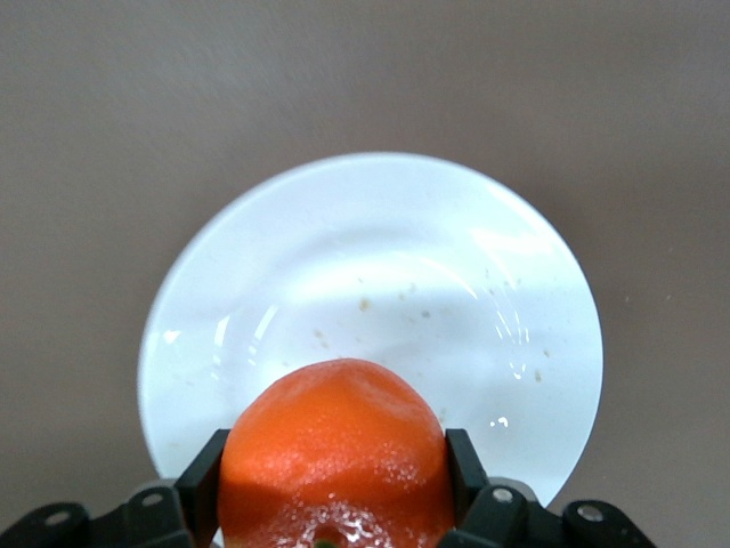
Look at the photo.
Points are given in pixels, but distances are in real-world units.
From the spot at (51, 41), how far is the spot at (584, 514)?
~27.5 cm
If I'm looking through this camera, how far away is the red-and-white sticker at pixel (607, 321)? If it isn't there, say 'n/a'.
n/a
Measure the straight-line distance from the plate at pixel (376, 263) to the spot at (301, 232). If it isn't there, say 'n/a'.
~4.6 cm
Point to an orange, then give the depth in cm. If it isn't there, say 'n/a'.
(332, 451), 12.4 cm
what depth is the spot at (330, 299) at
~23.5 cm
